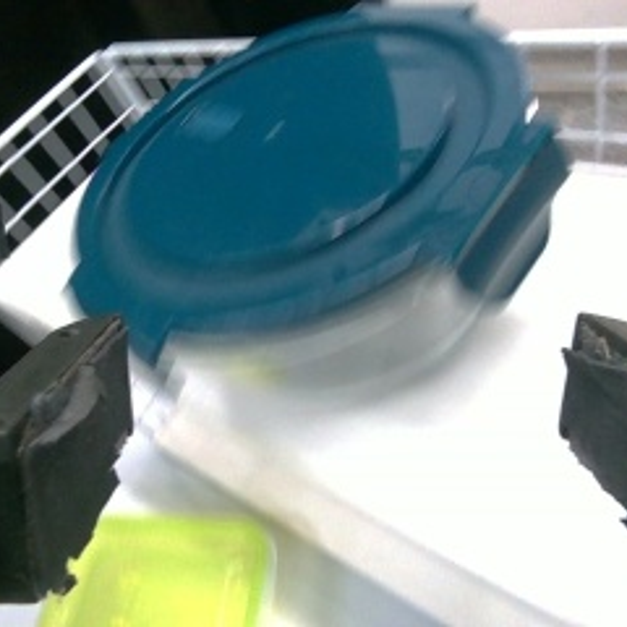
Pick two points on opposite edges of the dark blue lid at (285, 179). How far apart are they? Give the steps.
Real size ≈ 14.4 cm
Endpoints: (80, 222), (545, 126)
Size in pixels = sqrt((545 - 80)^2 + (222 - 126)^2) = 475 px
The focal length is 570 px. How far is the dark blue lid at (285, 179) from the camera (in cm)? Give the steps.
Distance = focal length * real size / size in pixels = 570 * 14.4 / 475 = 17.3 cm
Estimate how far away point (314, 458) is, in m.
0.393
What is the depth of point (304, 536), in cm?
36.3
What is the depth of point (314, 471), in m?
0.387
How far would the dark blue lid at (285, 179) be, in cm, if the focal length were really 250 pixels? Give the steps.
Distance = focal length * real size / size in pixels = 250 * 14.4 / 475 = 7.6 cm
